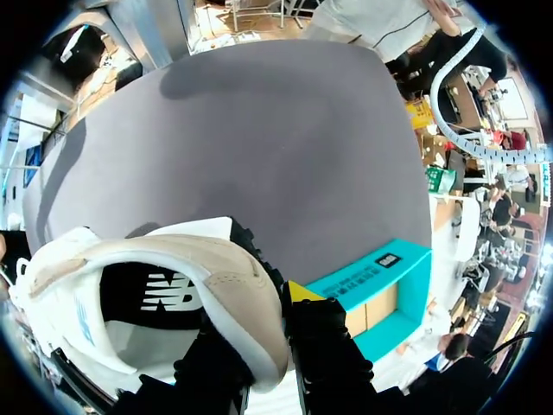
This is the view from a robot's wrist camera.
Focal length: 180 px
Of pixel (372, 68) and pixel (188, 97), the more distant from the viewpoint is pixel (372, 68).
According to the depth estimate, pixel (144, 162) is thirty-one centimetres from the camera.
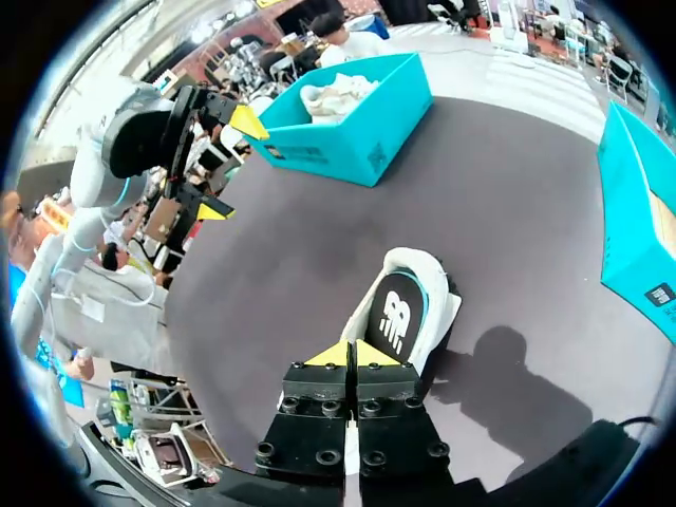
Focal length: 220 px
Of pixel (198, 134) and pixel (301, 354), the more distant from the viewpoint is pixel (198, 134).
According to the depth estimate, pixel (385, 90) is twenty-eight centimetres from the camera.
